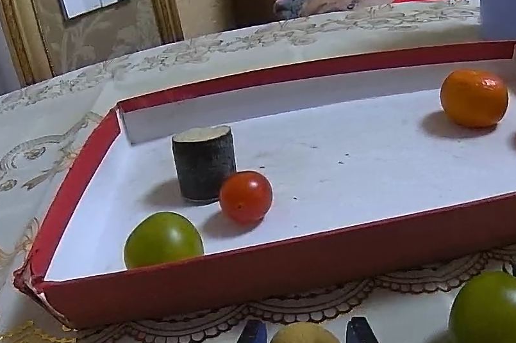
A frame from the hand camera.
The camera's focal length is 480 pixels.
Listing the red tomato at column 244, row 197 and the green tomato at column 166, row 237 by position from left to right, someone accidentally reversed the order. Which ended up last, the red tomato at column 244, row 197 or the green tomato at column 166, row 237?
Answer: the green tomato
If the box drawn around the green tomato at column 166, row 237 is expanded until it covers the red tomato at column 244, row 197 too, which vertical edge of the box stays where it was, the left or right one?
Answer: left
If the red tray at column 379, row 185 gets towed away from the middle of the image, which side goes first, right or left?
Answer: right
